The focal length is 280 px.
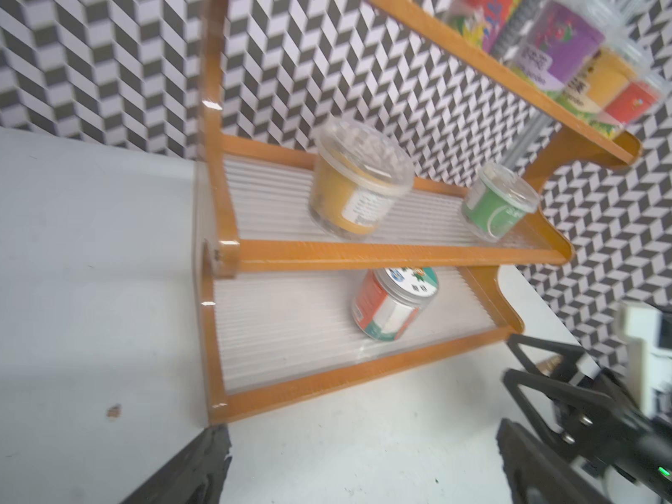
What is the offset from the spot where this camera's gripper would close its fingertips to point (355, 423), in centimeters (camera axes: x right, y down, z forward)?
(1.7, 11.8, 20.1)

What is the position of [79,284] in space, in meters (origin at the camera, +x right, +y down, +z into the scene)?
(-0.259, 0.031, 0.293)

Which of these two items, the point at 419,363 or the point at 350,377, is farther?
the point at 419,363

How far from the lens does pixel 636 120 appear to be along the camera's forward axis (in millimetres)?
318

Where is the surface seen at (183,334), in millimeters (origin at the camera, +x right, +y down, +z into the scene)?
(-157, 81, 293)

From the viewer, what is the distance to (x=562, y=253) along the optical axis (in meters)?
0.415

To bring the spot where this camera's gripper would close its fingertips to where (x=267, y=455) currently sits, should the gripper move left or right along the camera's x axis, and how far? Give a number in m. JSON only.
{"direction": "left", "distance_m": 0.065}

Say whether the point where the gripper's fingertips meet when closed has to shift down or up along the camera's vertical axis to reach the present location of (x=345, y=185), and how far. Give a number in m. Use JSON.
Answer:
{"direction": "up", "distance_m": 0.100}

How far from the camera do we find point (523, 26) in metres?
0.209

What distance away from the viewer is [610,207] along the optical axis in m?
0.591

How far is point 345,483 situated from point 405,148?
2.017 ft

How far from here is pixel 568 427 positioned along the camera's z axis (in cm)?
22.7

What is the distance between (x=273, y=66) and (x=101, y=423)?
1.570ft

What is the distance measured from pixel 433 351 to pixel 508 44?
31.5 centimetres

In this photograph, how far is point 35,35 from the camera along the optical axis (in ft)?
1.190

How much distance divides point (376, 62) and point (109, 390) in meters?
0.574

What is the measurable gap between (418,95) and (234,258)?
0.565 metres

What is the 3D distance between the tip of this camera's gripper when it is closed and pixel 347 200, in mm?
151

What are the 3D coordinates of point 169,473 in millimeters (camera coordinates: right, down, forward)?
(-46, 57, 76)

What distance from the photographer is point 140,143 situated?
471mm

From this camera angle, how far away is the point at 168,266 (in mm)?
341

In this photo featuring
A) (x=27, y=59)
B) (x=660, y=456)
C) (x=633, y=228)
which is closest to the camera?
(x=660, y=456)

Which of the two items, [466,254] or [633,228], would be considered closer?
[466,254]

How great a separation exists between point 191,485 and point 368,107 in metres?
0.600

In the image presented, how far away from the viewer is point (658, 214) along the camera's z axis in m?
0.529

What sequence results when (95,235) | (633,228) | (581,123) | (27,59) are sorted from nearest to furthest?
1. (581,123)
2. (95,235)
3. (27,59)
4. (633,228)
